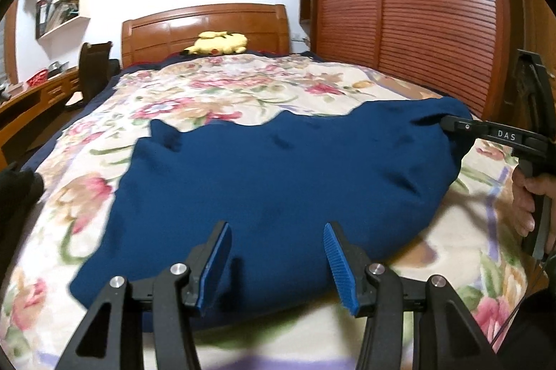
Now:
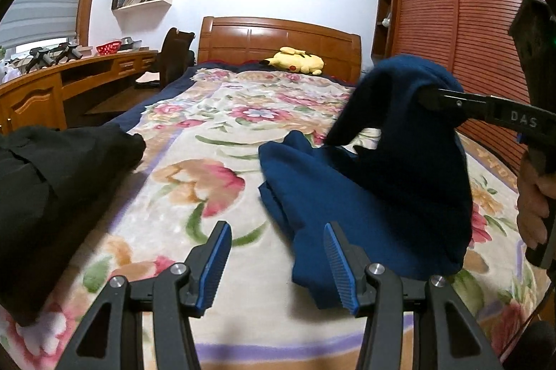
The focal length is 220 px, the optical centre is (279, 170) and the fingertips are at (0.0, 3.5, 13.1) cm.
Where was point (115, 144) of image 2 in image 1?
[1, 187]
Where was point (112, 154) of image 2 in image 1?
[0, 196]
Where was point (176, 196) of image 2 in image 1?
[57, 219]
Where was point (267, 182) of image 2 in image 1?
[127, 184]
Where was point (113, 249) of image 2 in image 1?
[17, 278]
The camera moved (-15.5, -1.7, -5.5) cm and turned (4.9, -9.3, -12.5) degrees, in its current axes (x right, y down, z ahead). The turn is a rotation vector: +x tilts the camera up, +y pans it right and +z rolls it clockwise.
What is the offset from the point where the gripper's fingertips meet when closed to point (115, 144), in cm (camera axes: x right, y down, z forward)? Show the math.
Same point in image 1: (1, 187)
Lens distortion: too large to triangulate
Depth ~ 22.0 cm
Right of the camera ~ -20.8 cm
Down from the camera ~ -3.2 cm
From the fingertips = (right, down, depth) - fingertips = (-20.8, -3.2, 22.0) - (0.0, 3.5, 13.1) = (-20.8, -6.7, 8.9) cm
Would the fingertips close on that exact spot? no
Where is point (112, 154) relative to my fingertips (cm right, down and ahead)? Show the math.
Same point in image 1: (0, 196)
Lens distortion: too large to triangulate
Depth ~ 21.5 cm
Right of the camera ~ -20.7 cm
Down from the camera ~ -1.9 cm
From the fingertips = (right, down, depth) - fingertips = (-20.7, -1.9, 21.5) - (0.0, 3.5, 13.1) = (-20.7, -5.4, 8.4) cm
Would the fingertips close on that exact spot? no
